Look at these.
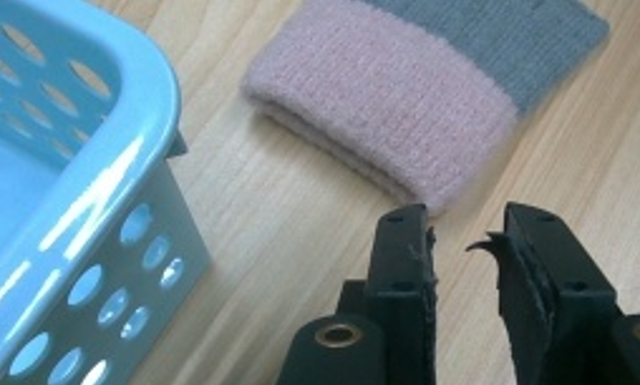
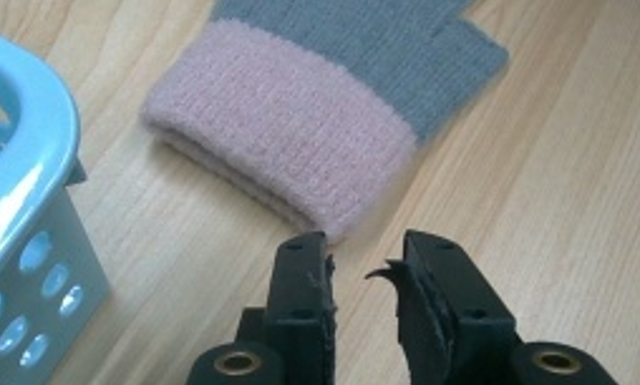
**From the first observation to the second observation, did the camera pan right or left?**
right

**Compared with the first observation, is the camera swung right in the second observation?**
yes

